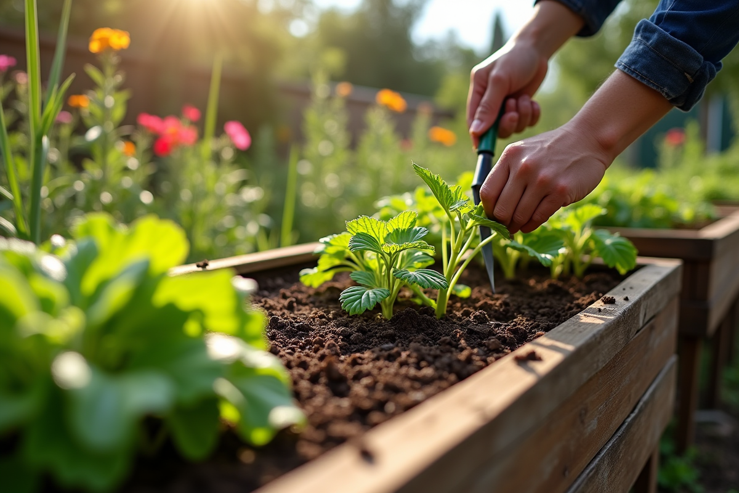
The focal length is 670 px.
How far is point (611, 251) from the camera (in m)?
0.771
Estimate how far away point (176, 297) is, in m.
0.409
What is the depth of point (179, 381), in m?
0.370
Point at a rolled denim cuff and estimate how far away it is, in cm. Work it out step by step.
Position in the image: (667, 65)
Endpoints: (631, 41), (705, 89)
Apparent size = sqrt((705 - 631)**2 + (89 - 41)**2) = 88 px
Real size ~ 8.2 cm
Depth = focal length * real size / apparent size = 670 * 8.2 / 88 = 62.4 cm
